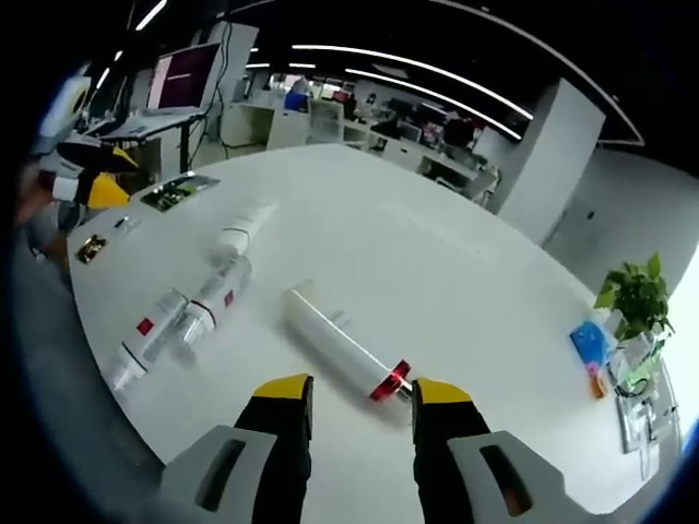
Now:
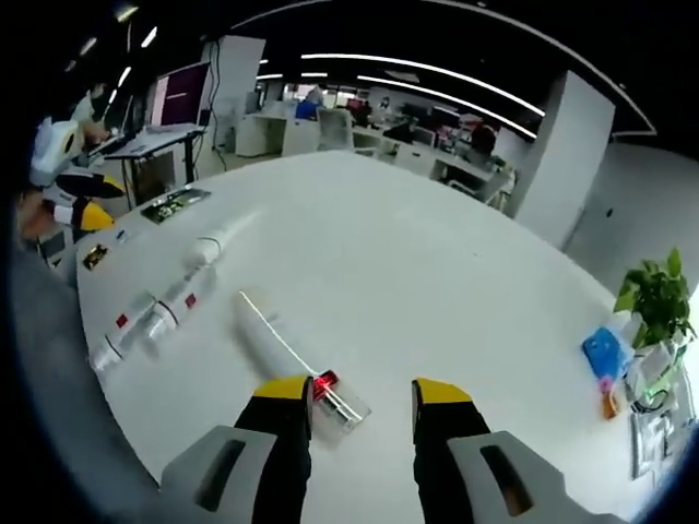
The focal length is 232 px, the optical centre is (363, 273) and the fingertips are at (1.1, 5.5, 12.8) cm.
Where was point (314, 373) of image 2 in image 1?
[385, 367]
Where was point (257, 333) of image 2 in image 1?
[317, 331]
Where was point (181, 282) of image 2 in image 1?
[215, 277]
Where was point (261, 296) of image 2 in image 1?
[311, 292]
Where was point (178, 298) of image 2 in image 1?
[216, 296]
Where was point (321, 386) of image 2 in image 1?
[397, 379]
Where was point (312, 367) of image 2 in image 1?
[383, 362]
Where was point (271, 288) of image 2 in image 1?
[318, 284]
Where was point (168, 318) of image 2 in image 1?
[206, 318]
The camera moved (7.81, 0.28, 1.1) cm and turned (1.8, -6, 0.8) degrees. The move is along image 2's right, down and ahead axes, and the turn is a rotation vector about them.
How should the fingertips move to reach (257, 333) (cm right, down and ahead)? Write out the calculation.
Same point in image 1: (317, 331)
Lens distortion: too large to triangulate
Depth by eye ≈ 18.3 cm
Right of the camera ≈ -9.4 cm
Down from the camera ≈ 5.3 cm
From the fingertips = (right, down, depth) - fingertips = (-9.4, 5.3, 18.3) - (1.1, 5.5, 12.8) = (-10.5, -0.2, 5.5) cm
Between the fingers? no
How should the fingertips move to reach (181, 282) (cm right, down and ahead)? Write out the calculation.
Same point in image 1: (215, 277)
Lens distortion: too large to triangulate
Depth by eye ≈ 20.1 cm
Right of the camera ≈ -20.5 cm
Down from the camera ≈ 0.9 cm
From the fingertips = (right, down, depth) - fingertips = (-20.5, 0.9, 20.1) - (1.1, 5.5, 12.8) = (-21.6, -4.6, 7.3) cm
Between the fingers? no
